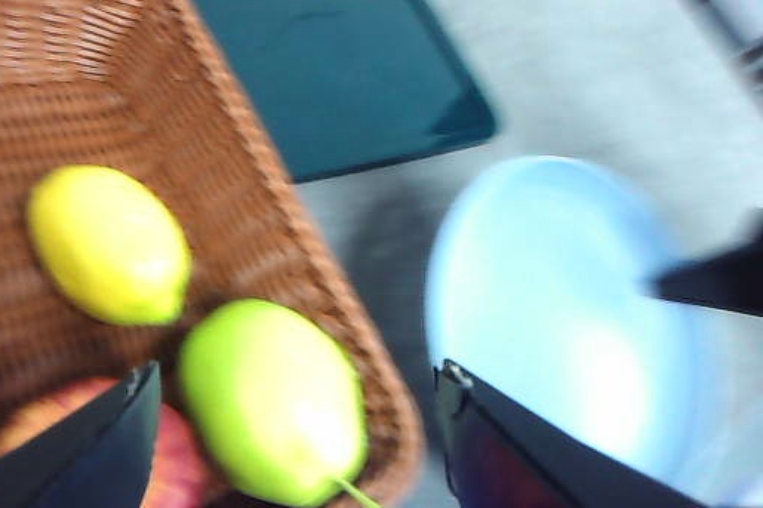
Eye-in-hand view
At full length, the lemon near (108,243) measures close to 8.3 cm.
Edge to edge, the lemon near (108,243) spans 5.8 cm.
